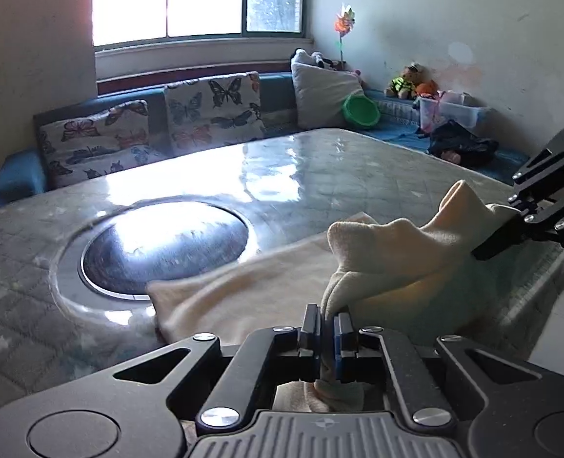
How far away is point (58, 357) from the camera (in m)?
0.274

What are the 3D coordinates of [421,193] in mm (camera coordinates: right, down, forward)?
(233, -59, 576)

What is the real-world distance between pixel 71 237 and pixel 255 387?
50.3 cm

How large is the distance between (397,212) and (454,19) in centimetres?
223.4

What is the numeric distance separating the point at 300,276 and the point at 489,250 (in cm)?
20.0

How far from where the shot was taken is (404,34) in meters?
2.331

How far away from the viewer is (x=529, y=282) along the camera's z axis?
1.136 feet

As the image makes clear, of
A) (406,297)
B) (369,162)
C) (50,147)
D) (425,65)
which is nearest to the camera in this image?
(406,297)

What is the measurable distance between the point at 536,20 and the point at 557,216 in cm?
222.7

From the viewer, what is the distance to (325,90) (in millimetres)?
2336

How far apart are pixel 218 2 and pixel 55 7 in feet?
5.118

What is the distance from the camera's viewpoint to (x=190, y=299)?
0.322 metres

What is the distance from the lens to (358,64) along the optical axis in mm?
2790

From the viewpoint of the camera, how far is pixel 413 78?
2361 millimetres

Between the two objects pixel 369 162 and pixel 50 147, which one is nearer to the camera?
pixel 369 162

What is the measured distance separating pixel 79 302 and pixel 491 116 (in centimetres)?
242.4

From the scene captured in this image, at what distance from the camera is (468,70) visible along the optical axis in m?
2.024

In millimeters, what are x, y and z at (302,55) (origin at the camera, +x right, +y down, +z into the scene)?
(125, -1275, 2461)

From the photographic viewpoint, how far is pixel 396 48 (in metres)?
2.434

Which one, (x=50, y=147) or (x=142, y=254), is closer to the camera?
(x=142, y=254)

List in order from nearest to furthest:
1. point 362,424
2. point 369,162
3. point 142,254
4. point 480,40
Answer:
point 362,424
point 142,254
point 369,162
point 480,40

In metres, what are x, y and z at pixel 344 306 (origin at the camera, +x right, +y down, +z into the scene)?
(0.027, 0.034, 0.157)

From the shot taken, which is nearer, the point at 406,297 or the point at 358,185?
the point at 406,297
